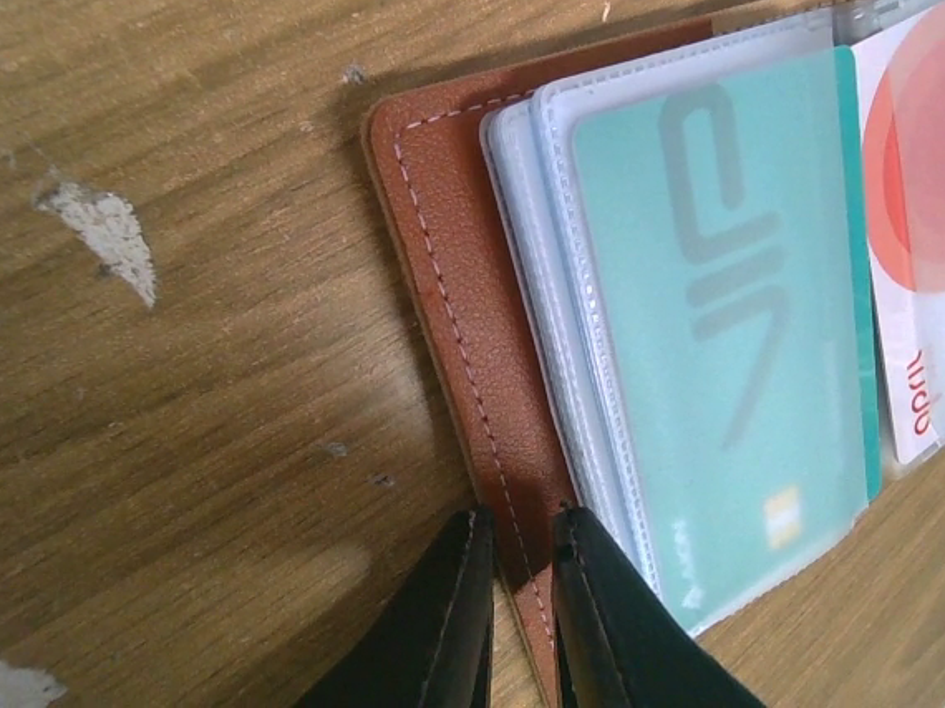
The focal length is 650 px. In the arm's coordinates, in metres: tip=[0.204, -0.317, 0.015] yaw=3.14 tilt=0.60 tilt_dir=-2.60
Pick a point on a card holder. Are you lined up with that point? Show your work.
Card holder: pixel (445, 259)
Spot straight below the gripper: (521, 548)
Gap right in the image ≈ -0.011 m
Gap up in the image ≈ 0.043 m
Image right, in the arm's axes = (cos(yaw), sin(yaw)) = (cos(3.14), sin(3.14)) = (-1.000, 0.002)
Image up, in the arm's axes = (-sin(yaw), cos(yaw)) = (-0.002, -1.000)
Move = gap right × image right + gap up × image up = -0.011 × (-1.000, 0.002) + 0.043 × (-0.002, -1.000) = (0.011, -0.043) m
Target = tip + move = (0.204, -0.317) + (0.011, -0.043) = (0.215, -0.360) m
Length of the move = √(0.011² + (-0.043)²) = 0.044 m
Lined up (within 0.02 m)? 0.044 ≥ 0.02, so no
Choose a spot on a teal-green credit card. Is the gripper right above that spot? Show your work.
Teal-green credit card: pixel (736, 327)
Spot straight below the gripper: (521, 548)
Gap right in the image ≈ 0.034 m
Gap up in the image ≈ 0.030 m
Image right, in the arm's axes = (cos(yaw), sin(yaw)) = (cos(3.14), sin(3.14)) = (-1.000, 0.002)
Image up, in the arm's axes = (-sin(yaw), cos(yaw)) = (-0.002, -1.000)
Move = gap right × image right + gap up × image up = 0.034 × (-1.000, 0.002) + 0.030 × (-0.002, -1.000) = (-0.034, -0.030) m
Target = tip + move = (0.204, -0.317) + (-0.034, -0.030) = (0.170, -0.347) m
Length of the move = √((-0.034)² + (-0.030)²) = 0.045 m
Lined up (within 0.02 m)? 0.045 ≥ 0.02, so no
